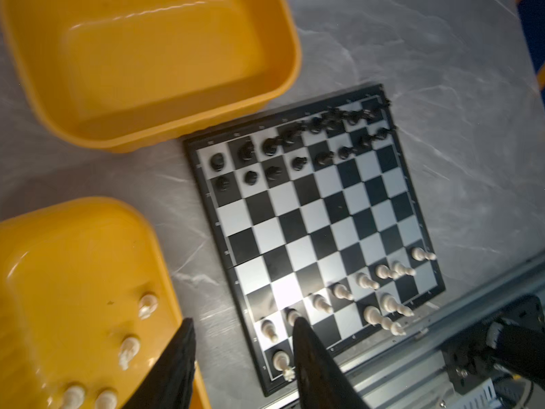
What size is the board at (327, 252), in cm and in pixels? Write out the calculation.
Actual size ≈ 28.5 cm
Opposite edges: (282, 109), (356, 342)
Size in the image = √((356 - 282)² + (342 - 109)²) = 244 px
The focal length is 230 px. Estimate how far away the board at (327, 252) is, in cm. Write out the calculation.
Depth = focal length · actual size / size in the image = 230 · 28.5 / 244 = 26.9 cm
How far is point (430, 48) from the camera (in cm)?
36.1
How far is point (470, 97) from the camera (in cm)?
37.3
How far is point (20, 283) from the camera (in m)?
0.224
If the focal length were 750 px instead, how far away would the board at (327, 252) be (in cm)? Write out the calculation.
Depth = focal length · actual size / size in the image = 750 · 28.5 / 244 = 87.6 cm
